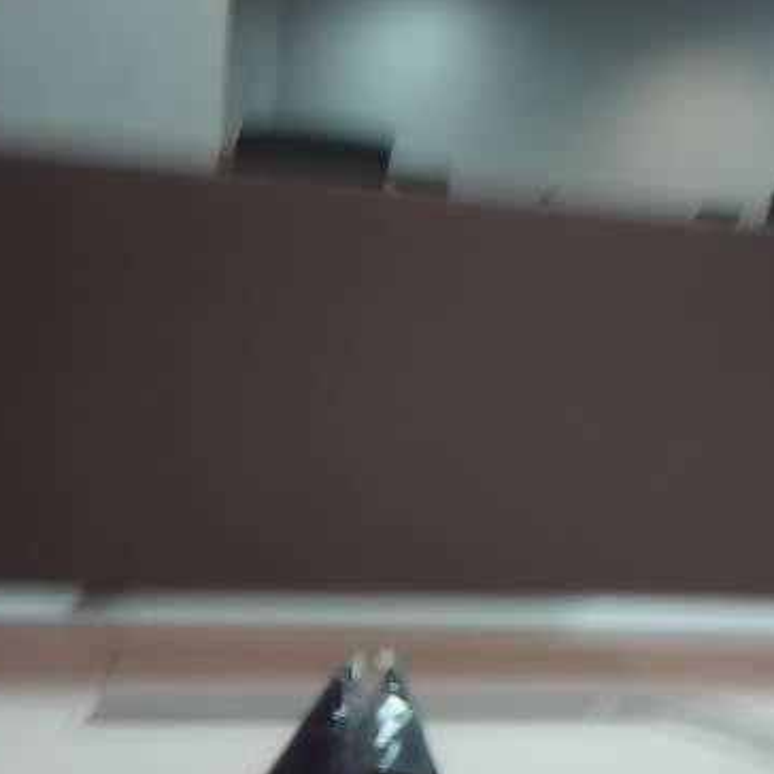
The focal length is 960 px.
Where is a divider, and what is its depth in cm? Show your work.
Pixel: (407, 373)
Opposite edges: (394, 590), (430, 203)
Span in the image = √((430 - 394)² + (590 - 203)²) = 389 px
True span ≈ 30.4 cm
Depth = focal length × true span / span in the image = 960 × 30.4 / 389 = 75.0 cm
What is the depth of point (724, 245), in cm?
70.4
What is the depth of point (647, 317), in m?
0.712
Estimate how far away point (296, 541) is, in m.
0.731
